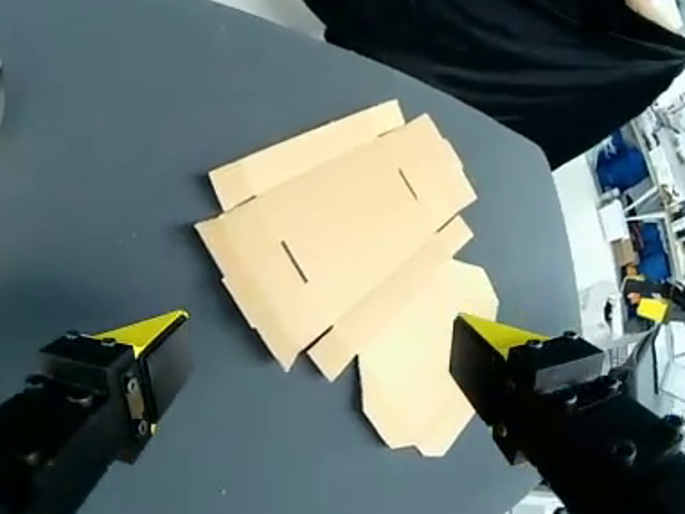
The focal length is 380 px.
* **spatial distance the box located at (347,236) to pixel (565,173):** 330.1 centimeters
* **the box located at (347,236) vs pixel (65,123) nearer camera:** pixel (65,123)
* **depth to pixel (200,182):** 30.8 centimeters
